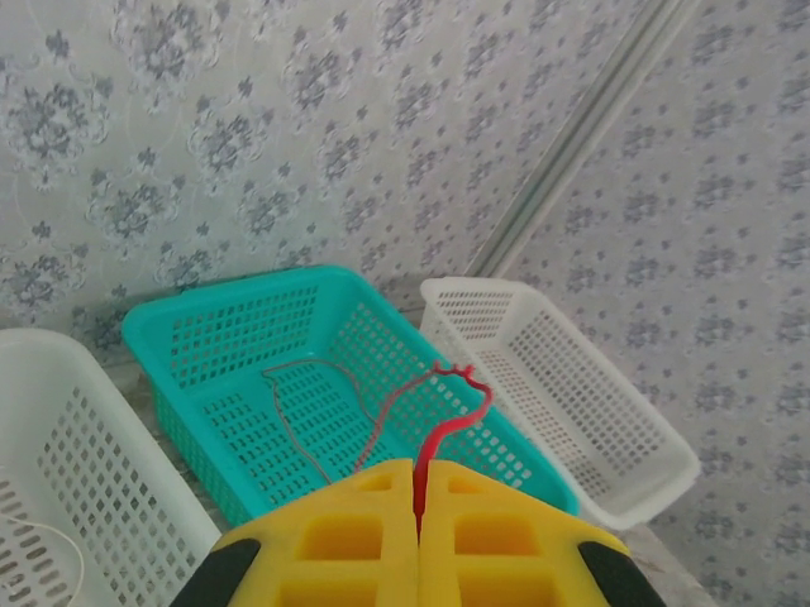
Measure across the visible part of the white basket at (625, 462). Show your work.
Physical size: about 35.3 cm
Edge pixels: (456, 279), (662, 509)
Size in pixels = sqrt((662 - 456)^2 + (509 - 279)^2) = 309 px
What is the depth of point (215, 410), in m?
0.47
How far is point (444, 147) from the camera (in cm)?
55.8
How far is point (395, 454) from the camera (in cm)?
52.6
